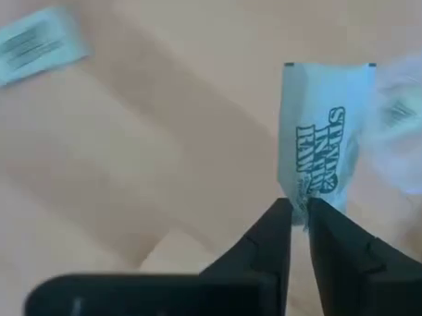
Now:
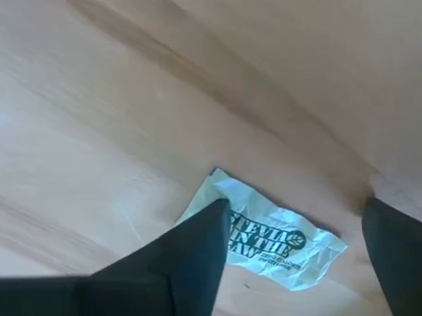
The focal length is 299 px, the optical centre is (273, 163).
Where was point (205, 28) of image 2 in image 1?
out of view
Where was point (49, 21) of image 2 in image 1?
out of view
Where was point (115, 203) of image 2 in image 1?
out of view
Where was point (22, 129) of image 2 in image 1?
out of view
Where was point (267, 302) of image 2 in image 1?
out of view
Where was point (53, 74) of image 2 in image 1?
out of view
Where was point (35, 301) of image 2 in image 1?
on the gripper
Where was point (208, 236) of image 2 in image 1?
on the gripper
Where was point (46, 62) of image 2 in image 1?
out of view
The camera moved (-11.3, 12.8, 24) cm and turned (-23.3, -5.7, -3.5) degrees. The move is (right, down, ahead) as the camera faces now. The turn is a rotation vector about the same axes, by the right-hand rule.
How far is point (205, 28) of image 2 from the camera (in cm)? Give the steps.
Same point in image 1: out of view, so can't triangulate
Depth by eye ≈ 7.5 cm
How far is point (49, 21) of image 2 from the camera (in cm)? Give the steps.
Same point in image 1: out of view, so can't triangulate
Depth by eye ≈ 7.5 cm
